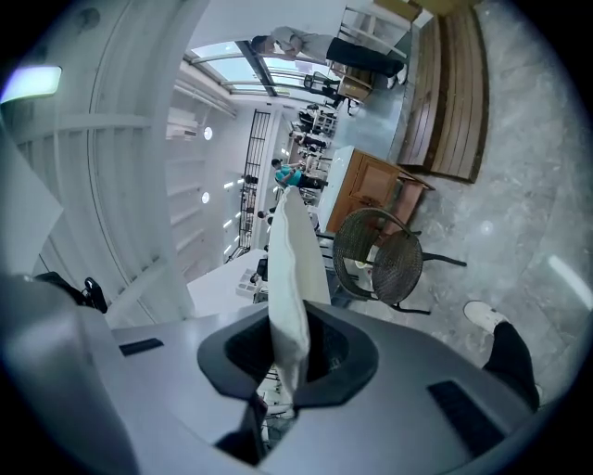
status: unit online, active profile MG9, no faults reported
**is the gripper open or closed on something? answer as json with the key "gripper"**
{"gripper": "closed on something"}

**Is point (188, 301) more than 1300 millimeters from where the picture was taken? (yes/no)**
yes

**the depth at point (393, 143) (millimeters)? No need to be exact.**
978

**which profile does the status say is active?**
the active profile is MG9.

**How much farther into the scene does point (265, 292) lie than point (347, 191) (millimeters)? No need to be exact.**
2231

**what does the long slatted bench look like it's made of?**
brown wood

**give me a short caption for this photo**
sideways fisheye view of a bright indoor space

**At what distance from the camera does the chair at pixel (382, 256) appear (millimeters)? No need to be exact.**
803

